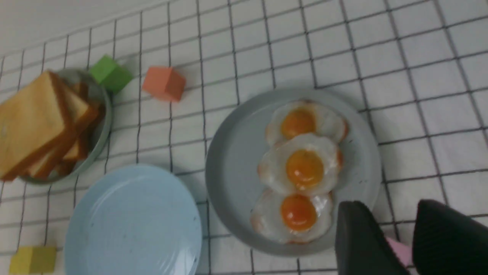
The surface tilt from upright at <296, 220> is 76°.
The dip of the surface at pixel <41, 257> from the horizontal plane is 88°.
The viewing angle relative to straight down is 29°.
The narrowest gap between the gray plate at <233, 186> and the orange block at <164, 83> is 8.3 cm.
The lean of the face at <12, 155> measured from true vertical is 75°.
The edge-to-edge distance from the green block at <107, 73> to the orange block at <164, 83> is 5.3 cm.
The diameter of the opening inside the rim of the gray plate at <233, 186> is 17.0 cm.
